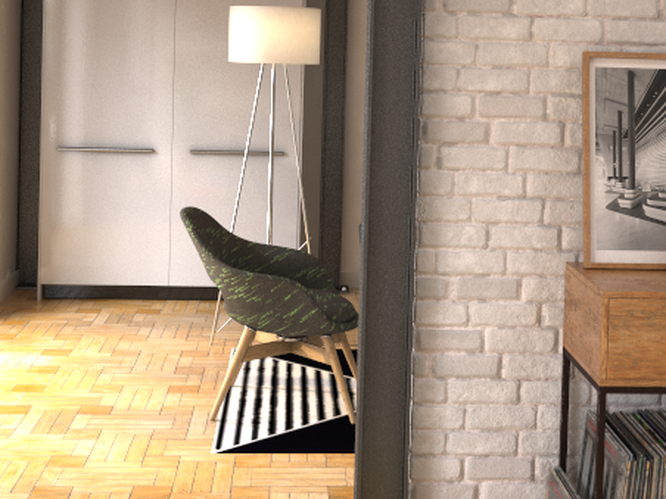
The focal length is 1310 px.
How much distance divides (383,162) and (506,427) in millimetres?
814

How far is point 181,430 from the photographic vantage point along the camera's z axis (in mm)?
5300

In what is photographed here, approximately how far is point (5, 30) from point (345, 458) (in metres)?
3.81

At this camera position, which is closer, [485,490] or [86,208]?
[485,490]

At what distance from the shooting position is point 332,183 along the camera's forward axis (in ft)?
26.9

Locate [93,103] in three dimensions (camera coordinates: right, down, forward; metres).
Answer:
(-1.38, -0.85, 7.59)

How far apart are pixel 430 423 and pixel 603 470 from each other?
1.93ft

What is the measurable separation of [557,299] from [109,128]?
14.9 ft

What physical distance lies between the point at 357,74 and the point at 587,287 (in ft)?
16.6

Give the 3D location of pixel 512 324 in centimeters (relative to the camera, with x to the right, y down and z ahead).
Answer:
(49, 20, 361)

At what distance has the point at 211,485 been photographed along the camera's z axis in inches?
184

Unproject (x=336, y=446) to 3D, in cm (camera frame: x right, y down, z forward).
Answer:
(2, 75, 512)

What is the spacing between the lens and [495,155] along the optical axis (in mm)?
3535

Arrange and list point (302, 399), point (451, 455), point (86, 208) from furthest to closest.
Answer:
point (86, 208) → point (302, 399) → point (451, 455)

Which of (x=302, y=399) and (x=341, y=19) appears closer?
(x=302, y=399)

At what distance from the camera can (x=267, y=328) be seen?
213 inches

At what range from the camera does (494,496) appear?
12.1ft

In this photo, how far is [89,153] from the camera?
25.1ft

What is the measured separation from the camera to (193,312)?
7.53m

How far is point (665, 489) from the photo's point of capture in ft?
10.6

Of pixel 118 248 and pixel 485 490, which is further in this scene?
pixel 118 248

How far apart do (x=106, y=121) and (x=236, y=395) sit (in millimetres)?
2427

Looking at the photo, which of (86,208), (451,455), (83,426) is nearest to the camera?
(451,455)
